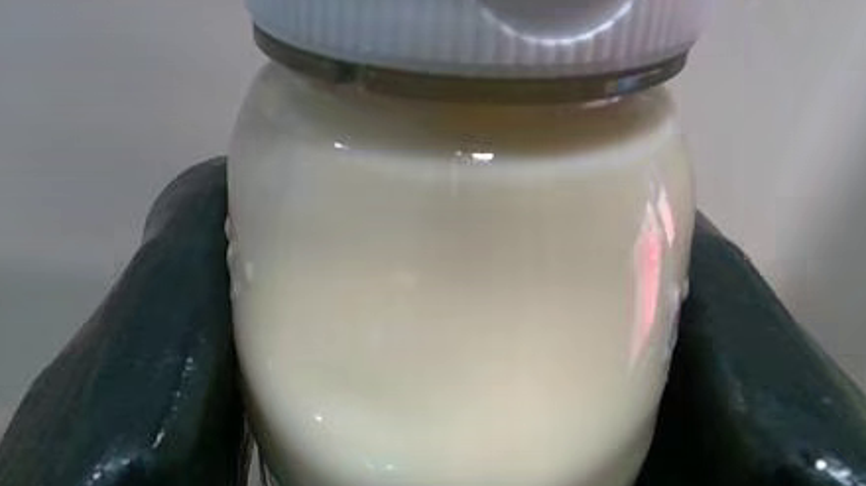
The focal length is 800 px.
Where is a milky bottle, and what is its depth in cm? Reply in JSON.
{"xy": [504, 321], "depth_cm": 5.9}
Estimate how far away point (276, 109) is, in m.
0.065
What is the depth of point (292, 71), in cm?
6.4
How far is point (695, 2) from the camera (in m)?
0.062
